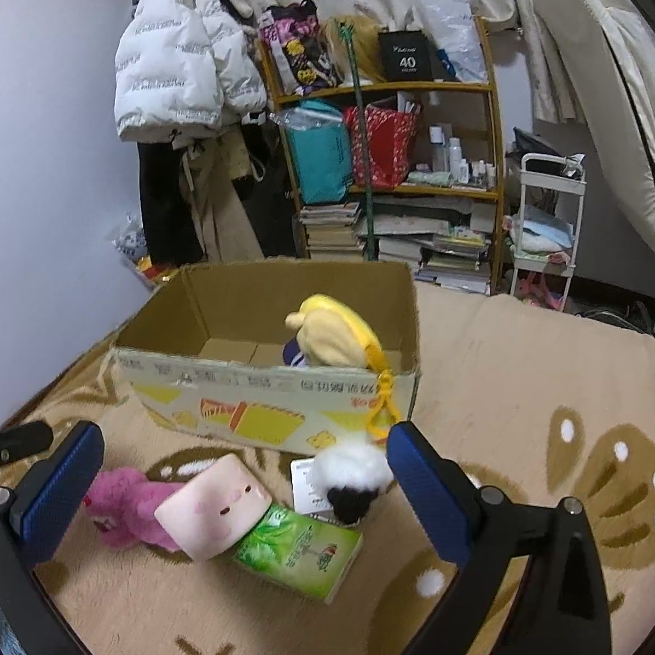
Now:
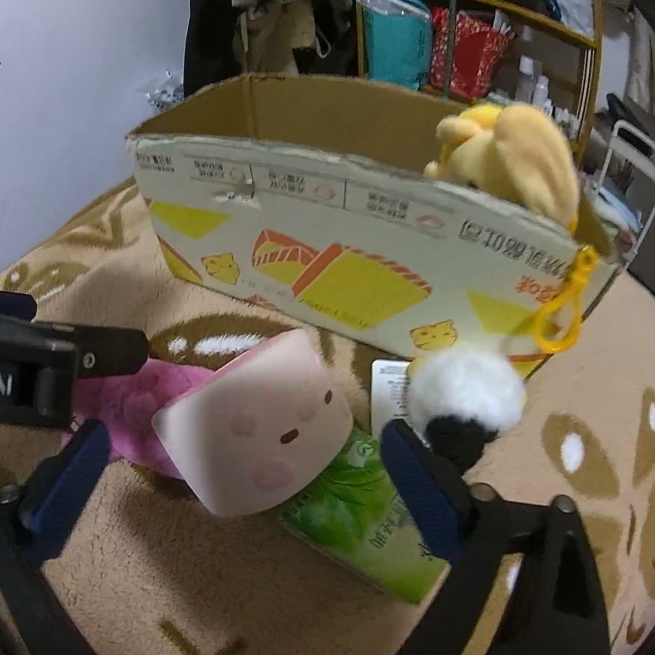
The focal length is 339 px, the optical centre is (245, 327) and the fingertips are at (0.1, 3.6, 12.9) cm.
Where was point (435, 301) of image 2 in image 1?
[310, 421]
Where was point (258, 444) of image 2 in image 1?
[208, 517]
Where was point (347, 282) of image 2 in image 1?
[257, 421]
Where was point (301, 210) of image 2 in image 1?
[217, 388]
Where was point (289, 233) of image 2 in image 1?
[216, 399]
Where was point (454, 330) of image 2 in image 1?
[331, 434]
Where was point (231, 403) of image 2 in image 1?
[192, 498]
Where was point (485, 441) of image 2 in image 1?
[362, 498]
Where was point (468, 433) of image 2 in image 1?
[346, 495]
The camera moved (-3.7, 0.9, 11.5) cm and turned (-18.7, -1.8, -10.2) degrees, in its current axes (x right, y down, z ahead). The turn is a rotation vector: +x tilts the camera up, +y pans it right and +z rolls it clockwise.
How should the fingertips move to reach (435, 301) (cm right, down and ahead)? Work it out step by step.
Same point in image 1: (310, 421)
Lens distortion: too large to triangulate
Depth ≈ 13.7 cm
Right of the camera ≈ 8.7 cm
Down from the camera ≈ -1.2 cm
From the fingertips = (right, down, depth) - fingertips = (8.7, -1.2, 13.7) - (0.1, 3.6, 12.9) = (8.6, -4.8, 0.8) cm
Between the fingers? no
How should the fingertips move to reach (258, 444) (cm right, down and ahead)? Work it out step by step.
Same point in image 1: (208, 517)
Lens distortion: too large to triangulate
Depth ≈ 11.0 cm
Right of the camera ≈ 0.4 cm
Down from the camera ≈ 4.0 cm
From the fingertips = (right, down, depth) - fingertips = (0.4, 4.0, 11.0) - (0.1, 3.6, 12.9) = (0.3, 0.4, -1.9) cm
Between the fingers? yes
